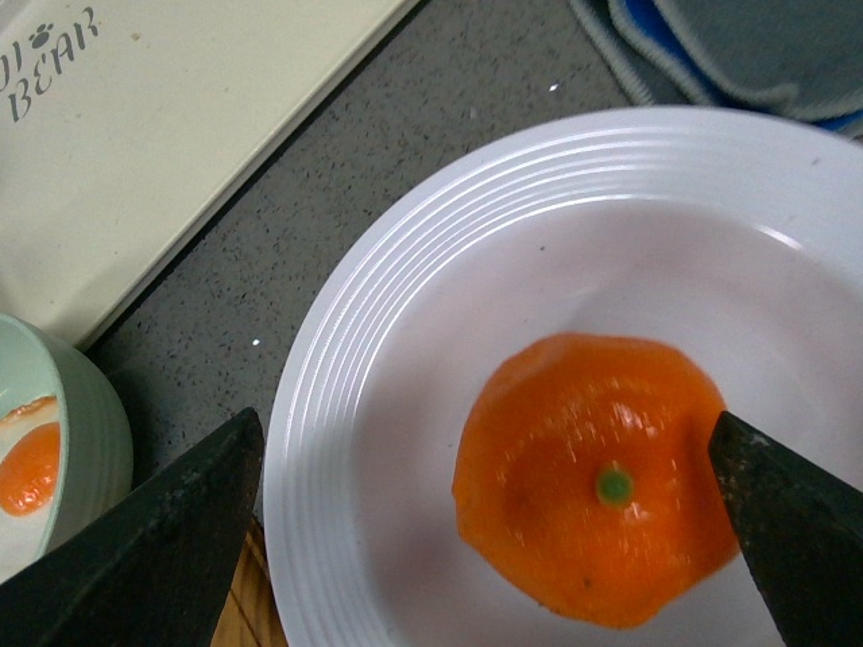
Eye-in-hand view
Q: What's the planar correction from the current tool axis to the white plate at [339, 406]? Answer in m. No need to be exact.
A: left: 0.04, then down: 0.05
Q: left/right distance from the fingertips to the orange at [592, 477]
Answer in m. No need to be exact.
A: right: 0.02
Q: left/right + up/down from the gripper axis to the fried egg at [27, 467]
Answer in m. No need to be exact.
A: left: 0.18, then down: 0.10
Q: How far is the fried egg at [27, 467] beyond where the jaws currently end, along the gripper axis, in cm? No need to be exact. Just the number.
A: 9
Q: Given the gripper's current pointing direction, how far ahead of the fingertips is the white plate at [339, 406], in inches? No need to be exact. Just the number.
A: 3
